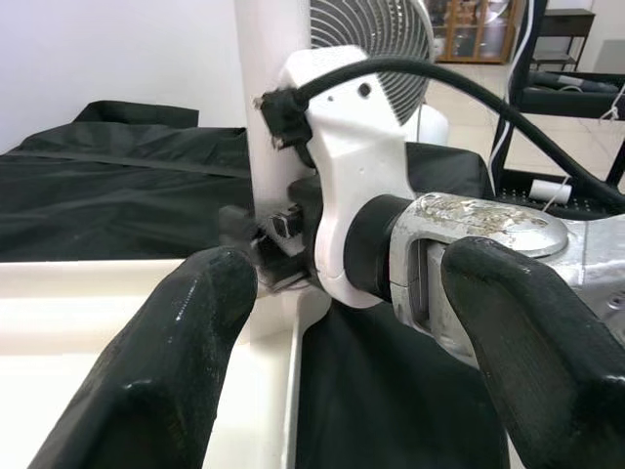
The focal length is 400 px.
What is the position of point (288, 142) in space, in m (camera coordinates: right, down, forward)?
(-0.012, -0.040, 0.173)

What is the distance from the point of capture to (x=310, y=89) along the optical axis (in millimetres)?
160

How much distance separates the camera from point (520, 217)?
14.3 cm

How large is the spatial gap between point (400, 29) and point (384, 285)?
44.8cm

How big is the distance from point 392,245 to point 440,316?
3.3 centimetres

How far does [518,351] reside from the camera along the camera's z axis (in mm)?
70

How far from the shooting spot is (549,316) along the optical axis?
0.212ft

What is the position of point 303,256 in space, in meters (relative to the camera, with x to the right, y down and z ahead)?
(-0.007, 0.012, 0.208)

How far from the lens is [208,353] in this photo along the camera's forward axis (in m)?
0.071

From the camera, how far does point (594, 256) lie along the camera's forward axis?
131mm

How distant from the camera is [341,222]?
0.179 m

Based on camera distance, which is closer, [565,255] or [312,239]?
[565,255]

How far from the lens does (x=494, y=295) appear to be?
0.078m

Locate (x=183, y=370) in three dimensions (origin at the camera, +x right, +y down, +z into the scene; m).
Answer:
(-0.021, 0.021, 0.061)

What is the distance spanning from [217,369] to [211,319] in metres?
0.011

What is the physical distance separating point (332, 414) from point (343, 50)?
191 millimetres

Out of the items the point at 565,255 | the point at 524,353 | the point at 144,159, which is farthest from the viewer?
the point at 144,159

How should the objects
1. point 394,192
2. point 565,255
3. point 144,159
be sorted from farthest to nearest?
point 144,159, point 394,192, point 565,255

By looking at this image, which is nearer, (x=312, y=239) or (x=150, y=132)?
(x=312, y=239)

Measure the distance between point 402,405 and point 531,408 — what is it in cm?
17.4

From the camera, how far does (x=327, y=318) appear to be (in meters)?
0.273

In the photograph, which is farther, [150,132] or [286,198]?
[150,132]

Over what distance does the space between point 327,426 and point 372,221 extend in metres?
0.122
